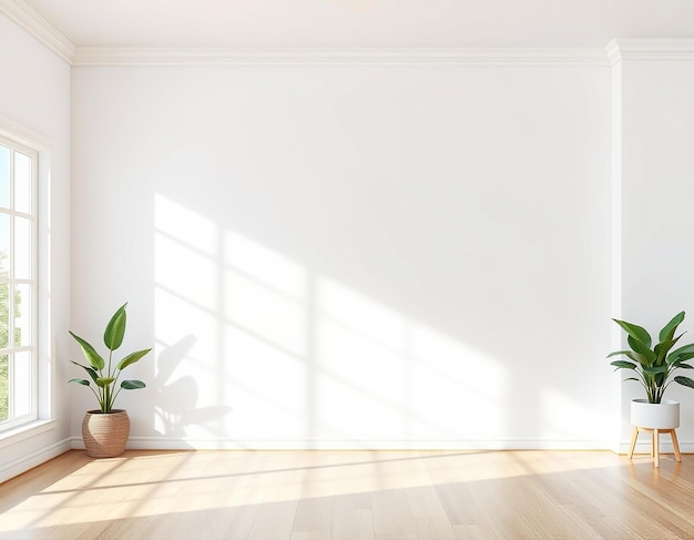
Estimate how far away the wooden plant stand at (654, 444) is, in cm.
456.2
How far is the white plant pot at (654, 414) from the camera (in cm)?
450.0
